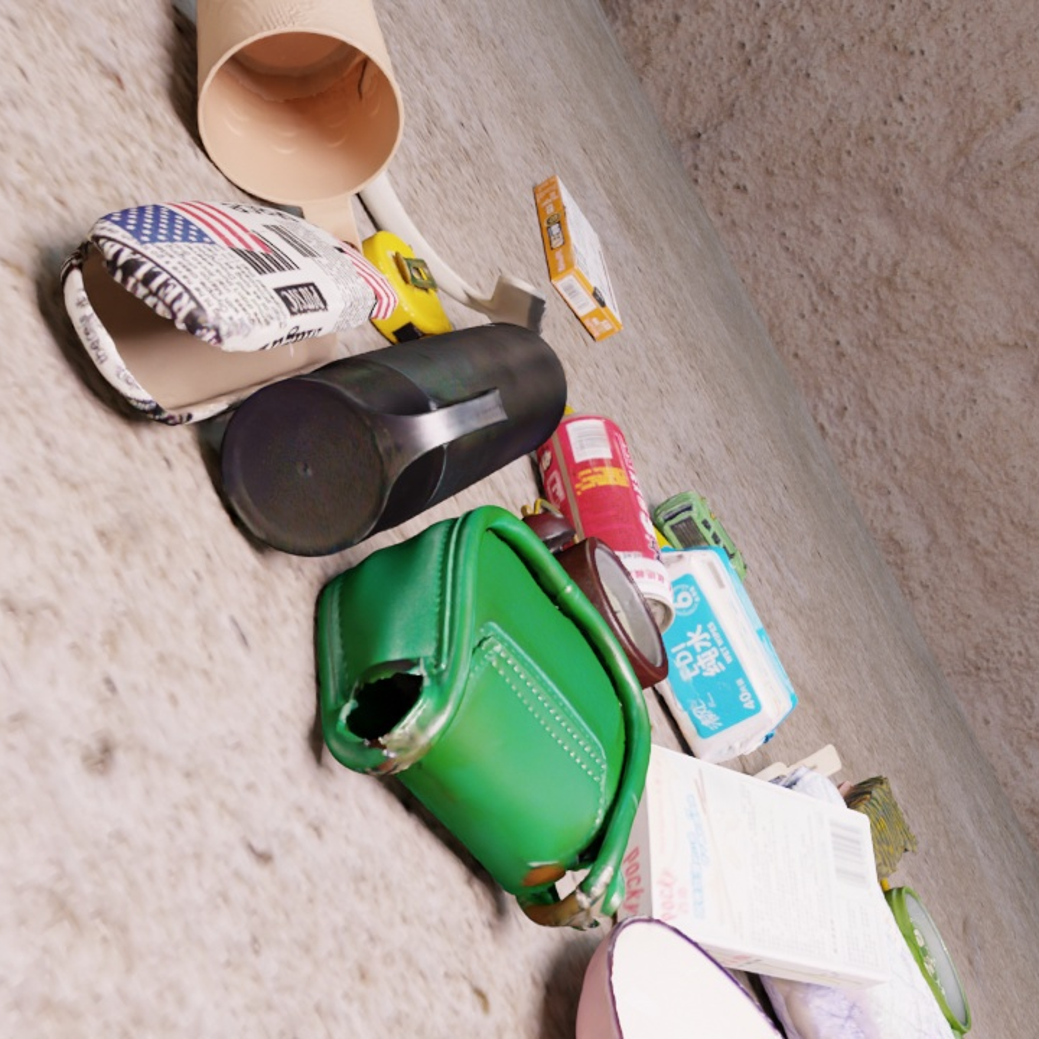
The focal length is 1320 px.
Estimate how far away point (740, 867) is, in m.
0.604
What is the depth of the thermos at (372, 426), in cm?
53.9
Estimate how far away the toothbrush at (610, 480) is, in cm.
90.1
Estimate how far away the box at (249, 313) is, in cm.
45.2
